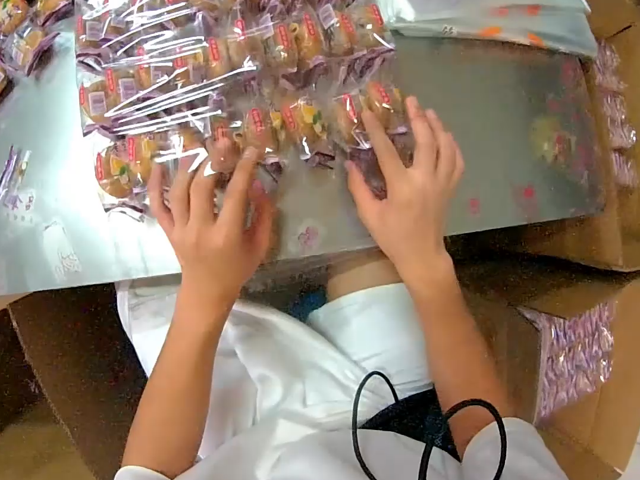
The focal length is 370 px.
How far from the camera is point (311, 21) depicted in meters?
0.34

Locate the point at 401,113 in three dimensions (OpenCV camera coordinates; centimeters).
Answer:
(8.3, -12.7, 34.9)

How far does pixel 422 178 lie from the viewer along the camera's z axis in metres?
0.33

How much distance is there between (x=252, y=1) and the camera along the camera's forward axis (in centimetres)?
32.1

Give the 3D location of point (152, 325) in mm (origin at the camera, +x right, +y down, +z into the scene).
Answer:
(-227, 117, 453)

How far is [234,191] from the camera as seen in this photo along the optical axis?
0.30m

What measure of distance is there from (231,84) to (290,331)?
1.027ft

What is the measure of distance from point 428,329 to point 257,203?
22.2 centimetres

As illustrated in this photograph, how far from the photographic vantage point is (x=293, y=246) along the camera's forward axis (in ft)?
1.32

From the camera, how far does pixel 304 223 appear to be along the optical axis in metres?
0.40

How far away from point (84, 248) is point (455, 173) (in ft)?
1.39

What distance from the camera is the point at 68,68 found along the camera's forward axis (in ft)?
1.15

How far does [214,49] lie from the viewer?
0.32m

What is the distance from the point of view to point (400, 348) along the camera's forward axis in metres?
0.47

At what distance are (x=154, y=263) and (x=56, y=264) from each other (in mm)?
134

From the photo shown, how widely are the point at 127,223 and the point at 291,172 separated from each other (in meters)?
0.20

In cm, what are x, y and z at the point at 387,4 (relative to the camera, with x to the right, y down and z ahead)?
(8.8, -28.8, 37.8)
